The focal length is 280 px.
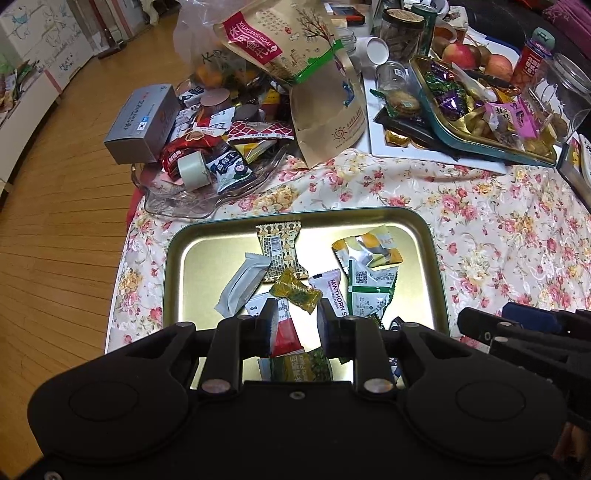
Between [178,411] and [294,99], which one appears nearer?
[178,411]

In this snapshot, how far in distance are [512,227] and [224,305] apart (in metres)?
0.400

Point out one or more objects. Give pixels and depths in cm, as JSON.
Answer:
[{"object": "big brown paper bag", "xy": [321, 111], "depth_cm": 31.4}, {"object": "gold tray", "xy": [174, 266], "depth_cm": 30.8}, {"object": "yellow sweet", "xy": [296, 290], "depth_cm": 28.2}, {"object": "grey bar", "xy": [242, 283], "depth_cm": 28.4}]

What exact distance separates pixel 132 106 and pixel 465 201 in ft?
1.682

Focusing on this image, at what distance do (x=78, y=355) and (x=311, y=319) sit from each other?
762mm

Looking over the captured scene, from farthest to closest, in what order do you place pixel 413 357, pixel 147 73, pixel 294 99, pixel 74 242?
pixel 147 73, pixel 74 242, pixel 294 99, pixel 413 357

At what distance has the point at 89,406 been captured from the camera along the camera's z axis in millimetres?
42

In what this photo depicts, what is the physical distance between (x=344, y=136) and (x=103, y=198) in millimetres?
850

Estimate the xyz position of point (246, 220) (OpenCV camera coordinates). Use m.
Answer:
(-0.059, -0.022, 0.313)

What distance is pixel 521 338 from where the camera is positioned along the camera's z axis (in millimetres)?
92

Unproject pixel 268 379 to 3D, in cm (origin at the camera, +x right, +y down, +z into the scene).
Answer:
(-3.1, 14.5, 25.9)

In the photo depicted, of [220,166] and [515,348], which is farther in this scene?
[220,166]

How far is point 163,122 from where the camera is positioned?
0.351 meters

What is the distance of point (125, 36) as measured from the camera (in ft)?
4.459

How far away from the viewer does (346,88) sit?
0.322 m

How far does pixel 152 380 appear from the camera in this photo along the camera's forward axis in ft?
0.186

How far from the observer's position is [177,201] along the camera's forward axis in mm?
327

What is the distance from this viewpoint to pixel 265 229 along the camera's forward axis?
321mm
